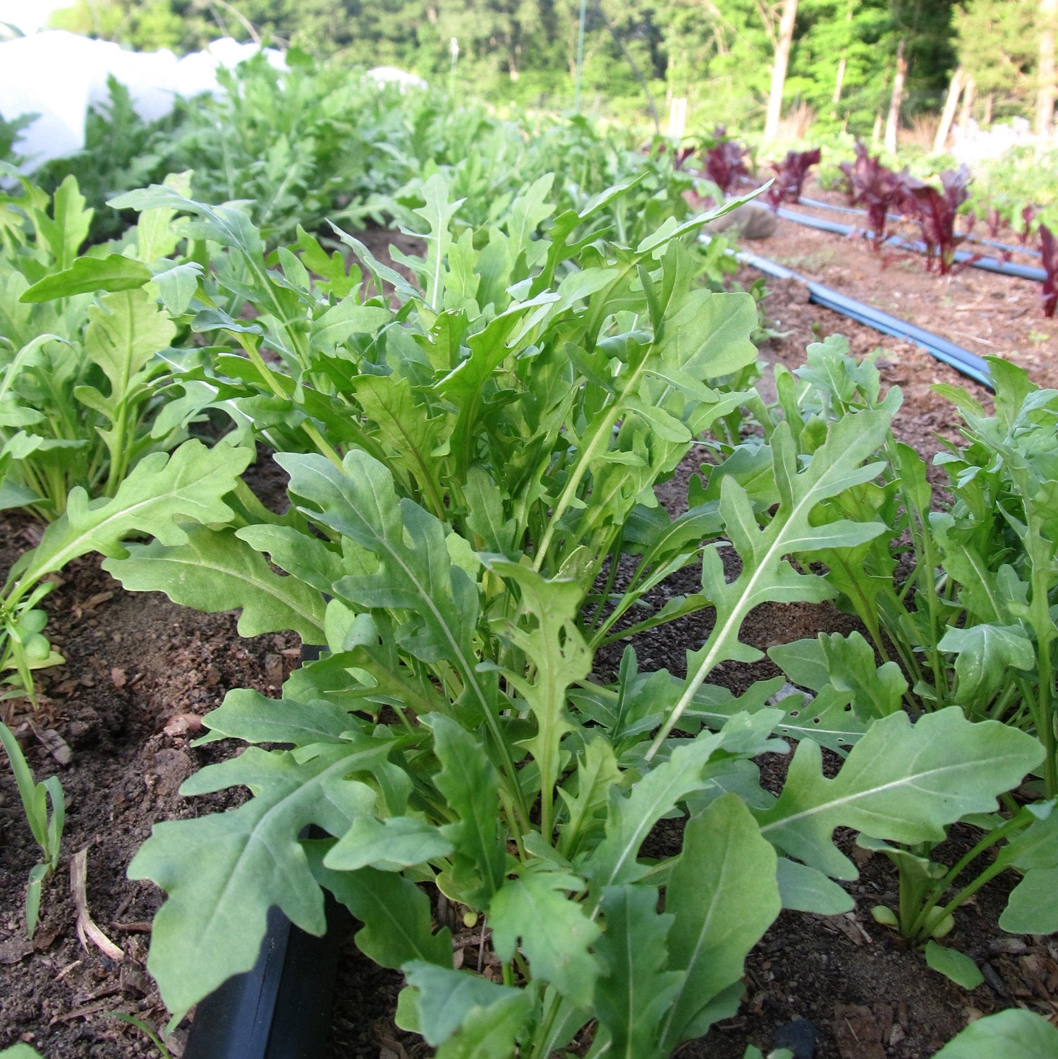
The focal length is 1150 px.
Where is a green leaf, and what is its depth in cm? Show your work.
Location: (779, 539)
Edge pixels: (649, 752), (865, 412)
Span in pixels = sqrt((865 - 649)^2 + (752 - 412)^2) = 403 px
Real span: about 16.3 cm
Depth = focal length * real span / span in pixels = 1150 * 16.3 / 403 = 46.5 cm
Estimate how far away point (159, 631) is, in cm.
56.6
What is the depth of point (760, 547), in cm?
47.2
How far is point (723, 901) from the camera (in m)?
0.41
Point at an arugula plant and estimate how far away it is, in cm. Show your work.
Location: (485, 365)
Edge pixels: (120, 201), (750, 397)
Span in pixels = sqrt((750 - 120)^2 + (397 - 201)^2) = 660 px
Real span: about 28.9 cm
Depth = focal length * real span / span in pixels = 1150 * 28.9 / 660 = 50.4 cm
